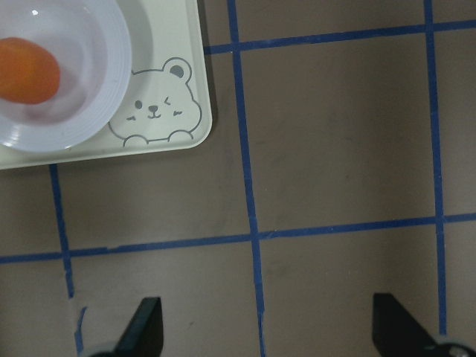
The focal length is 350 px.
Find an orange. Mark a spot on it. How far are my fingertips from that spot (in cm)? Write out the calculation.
Where the fingertips would meet: pixel (264, 303), depth ≈ 16.0 cm
Orange: pixel (28, 67), depth ≈ 36.6 cm
Ahead = object depth - fingertip depth = 36.6 - 16.0 = 20.6 cm
Right of the fingertips ≈ -23.6 cm
Down from the fingertips ≈ -17.6 cm
Distance = √(ahead² + right² + down²) = √(20.6² + (-23.6)² + (-17.6)²) = 35.9 cm
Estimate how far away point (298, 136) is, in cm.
43.0
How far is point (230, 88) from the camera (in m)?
0.425
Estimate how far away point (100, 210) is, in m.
0.439
